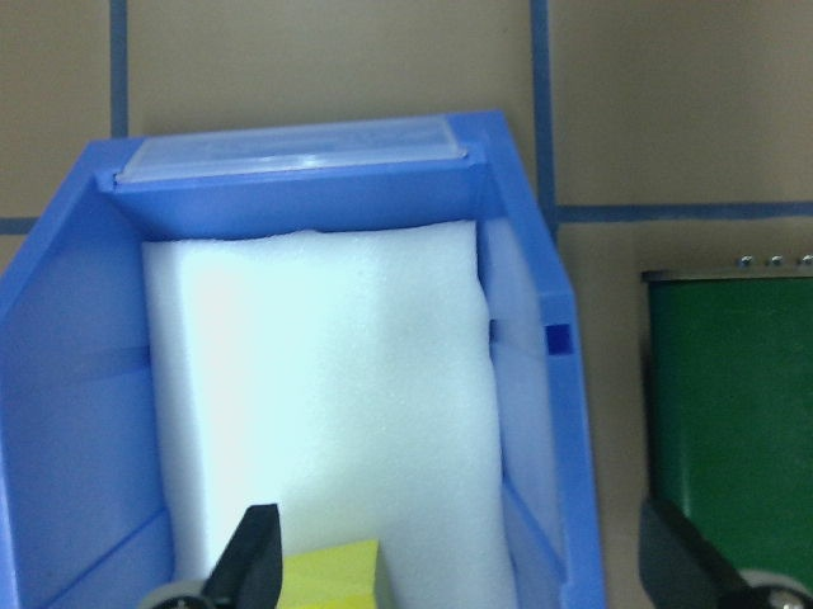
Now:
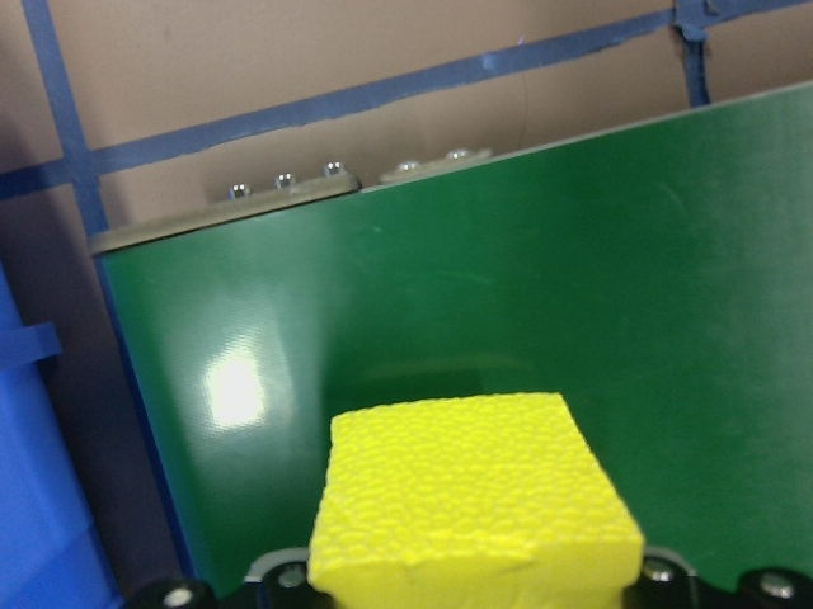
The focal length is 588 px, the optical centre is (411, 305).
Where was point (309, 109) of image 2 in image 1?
[715, 211]
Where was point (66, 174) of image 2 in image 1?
hidden
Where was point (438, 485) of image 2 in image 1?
out of view
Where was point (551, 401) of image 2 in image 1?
out of view
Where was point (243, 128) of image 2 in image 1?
[667, 213]
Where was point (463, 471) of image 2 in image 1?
out of view
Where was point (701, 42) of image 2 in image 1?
out of view
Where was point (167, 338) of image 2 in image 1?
[696, 344]
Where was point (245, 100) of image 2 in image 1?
[673, 195]
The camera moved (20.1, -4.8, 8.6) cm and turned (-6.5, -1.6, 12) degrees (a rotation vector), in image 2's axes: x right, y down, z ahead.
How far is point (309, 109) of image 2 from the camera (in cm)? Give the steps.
Match in image 1: (715, 211)
Lens distortion: small
With the camera's turn undone = (715, 211) rotated by (6.5, 1.6, -12) degrees = (711, 73)
Shift in x = 711 - 309 = 402 px
Pixels from centre = 711 - 411 = 300 px
Depth = (focal length · move right - pixels from centre · move ahead) / shift = (588 · 20.1 - 300 · 8.6) / 402 = (11818.8 - 2580) / 402 = 9238.8 / 402 = 23.0 cm
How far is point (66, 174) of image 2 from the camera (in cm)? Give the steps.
Match in image 1: hidden, so can't triangulate
Estimated depth ≈ 23.4 cm
